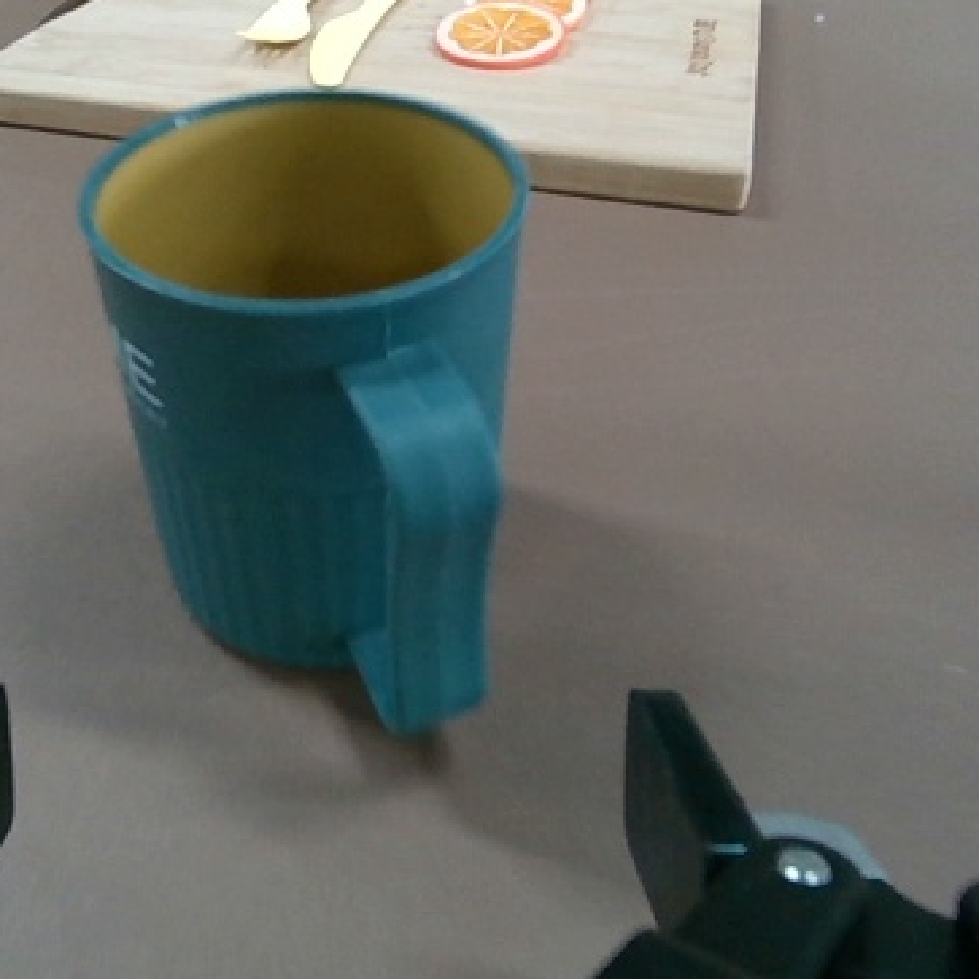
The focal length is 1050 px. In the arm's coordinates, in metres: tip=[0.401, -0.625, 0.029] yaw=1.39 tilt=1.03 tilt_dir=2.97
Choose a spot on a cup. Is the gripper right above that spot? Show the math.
Cup: pixel (308, 373)
Going straight down, the gripper lands at: (329, 865)
Error right in the picture ~ -0.001 m
Error up in the picture ~ 0.037 m
Picture right, in the arm's axes = (cos(yaw), sin(yaw)) = (cos(1.39), sin(1.39)) = (0.180, 0.984)
Picture up, in the arm's axes = (-sin(yaw), cos(yaw)) = (-0.984, 0.180)
Move = error right * picture right + error up * picture up = -0.001 * (0.180, 0.984) + 0.037 * (-0.984, 0.180) = (-0.037, 0.006) m
Goal = tip + move = (0.401, -0.625) + (-0.037, 0.006) = (0.364, -0.619) m
Length of the move = sqrt((-0.037)**2 + 0.006**2) = 0.037 m
Lined up (within 0.02 m)? 0.037 >= 0.02, so no
